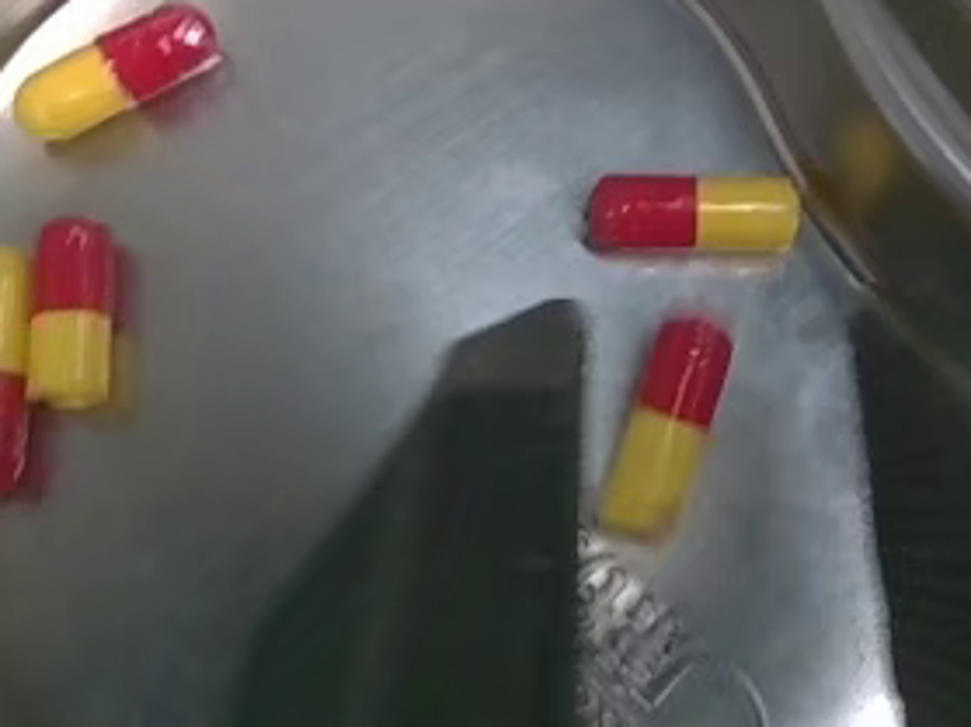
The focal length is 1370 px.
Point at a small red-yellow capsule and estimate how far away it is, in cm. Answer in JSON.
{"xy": [147, 57], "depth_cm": 13.4}
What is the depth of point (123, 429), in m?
0.13
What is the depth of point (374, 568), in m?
0.07
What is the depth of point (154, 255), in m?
0.14
